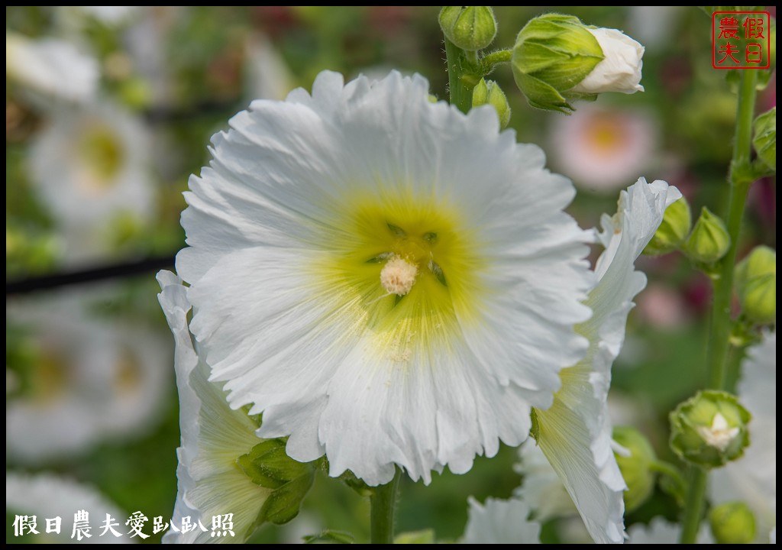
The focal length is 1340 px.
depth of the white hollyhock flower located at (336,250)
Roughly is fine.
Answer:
33 cm
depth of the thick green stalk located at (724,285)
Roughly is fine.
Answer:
39 cm
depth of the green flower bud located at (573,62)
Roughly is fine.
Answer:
32 cm
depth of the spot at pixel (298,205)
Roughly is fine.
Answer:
32 cm
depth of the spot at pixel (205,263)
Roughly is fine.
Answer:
31 cm
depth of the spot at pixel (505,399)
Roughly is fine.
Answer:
30 cm
